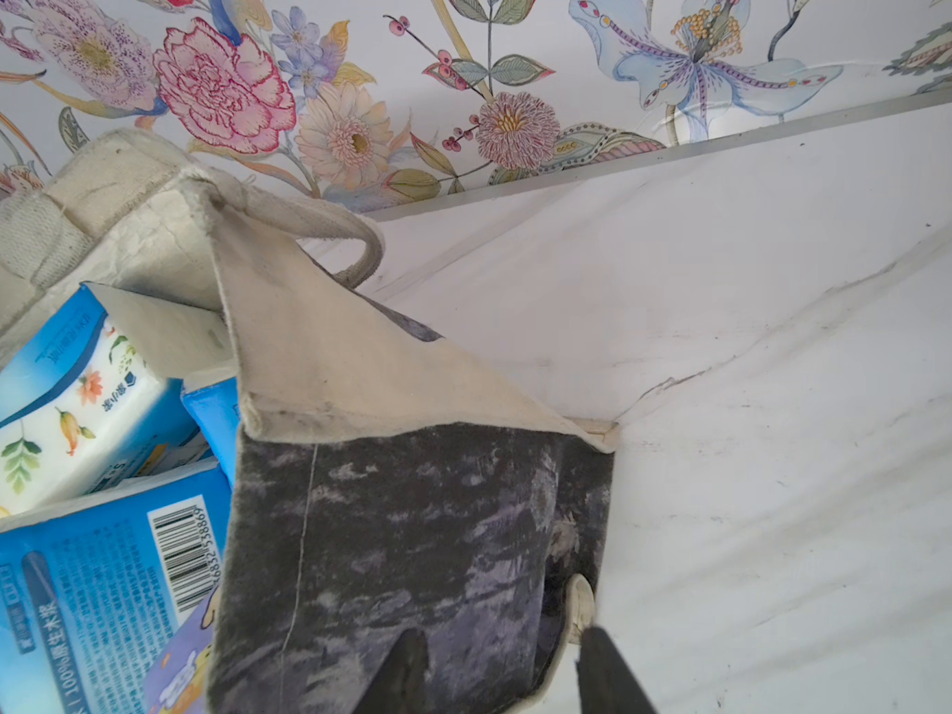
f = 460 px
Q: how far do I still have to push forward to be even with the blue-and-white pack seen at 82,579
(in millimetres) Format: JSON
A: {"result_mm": 79}
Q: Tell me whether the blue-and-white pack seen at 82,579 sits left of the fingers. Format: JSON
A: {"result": true}
